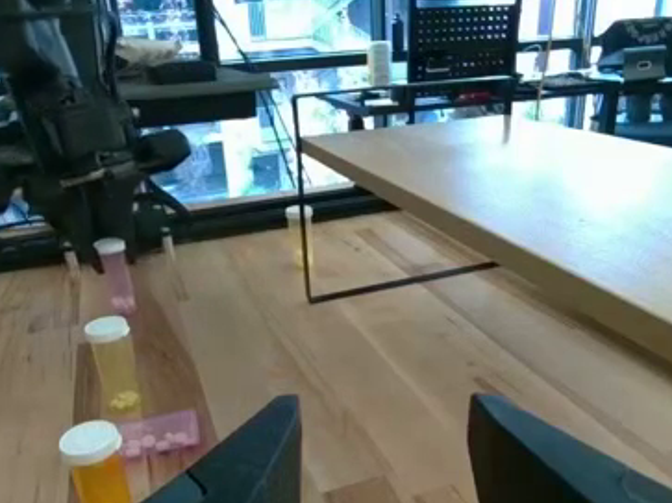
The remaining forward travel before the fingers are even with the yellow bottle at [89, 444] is 139 mm.
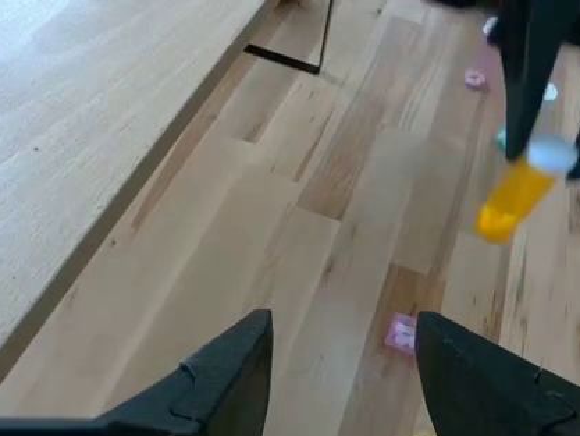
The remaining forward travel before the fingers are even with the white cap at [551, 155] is 134 mm.
